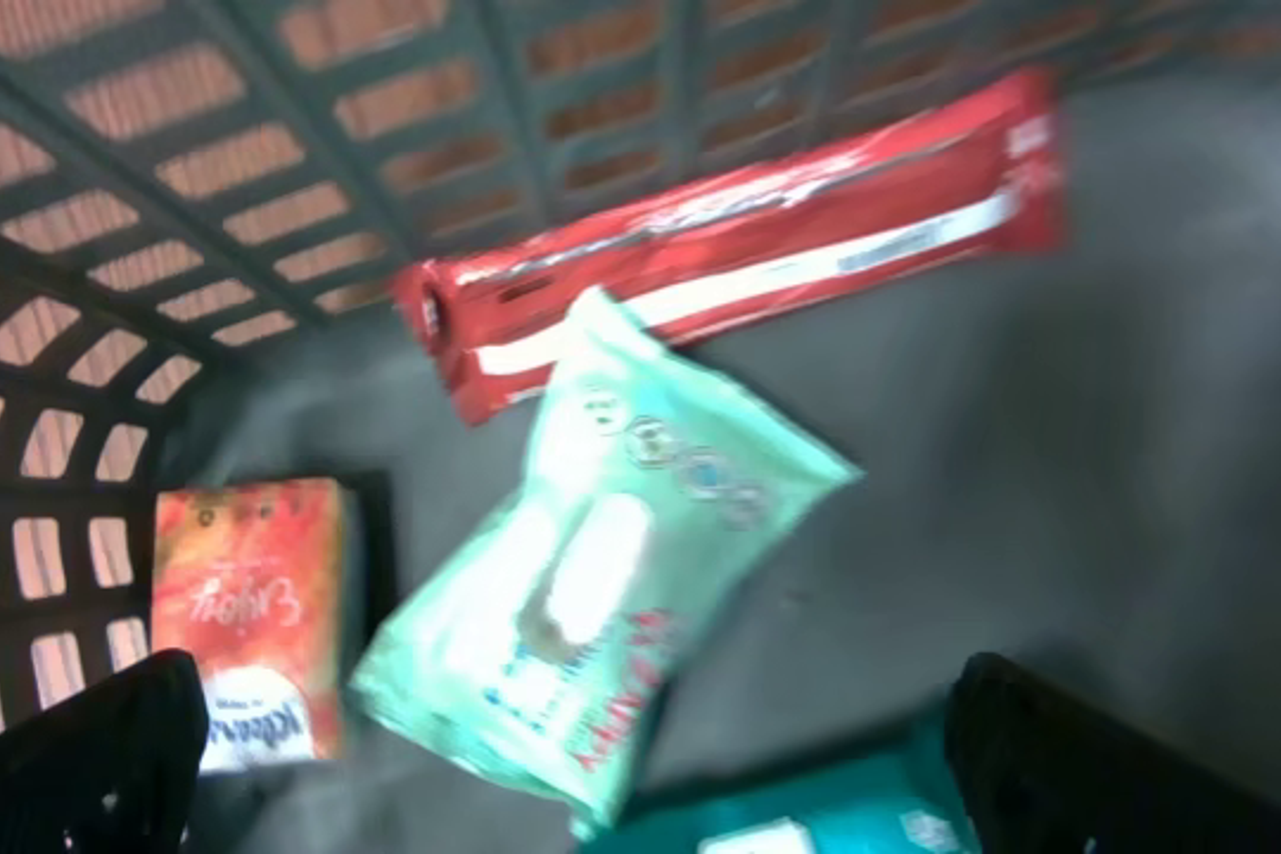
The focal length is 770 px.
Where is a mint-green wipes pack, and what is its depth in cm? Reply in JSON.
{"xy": [589, 546], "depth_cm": 19.4}
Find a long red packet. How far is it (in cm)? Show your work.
Location: (757, 226)
Edge pixels: (425, 352), (1054, 151)
Apparent size = √((1054 − 425)² + (352 − 151)²) = 660 px
Physical size ≈ 17.4 cm
Distance from the camera = focal length × physical size / apparent size = 770 × 17.4 / 660 = 20.3 cm
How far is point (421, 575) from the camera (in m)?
0.229
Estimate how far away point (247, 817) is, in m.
0.222
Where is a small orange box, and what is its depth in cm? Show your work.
Location: (245, 620)
Edge pixels: (242, 767), (257, 485)
Apparent size = √((257 − 242)² + (767 − 485)²) = 282 px
Physical size ≈ 7.3 cm
Distance from the camera = focal length × physical size / apparent size = 770 × 7.3 / 282 = 19.9 cm
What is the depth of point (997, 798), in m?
0.085
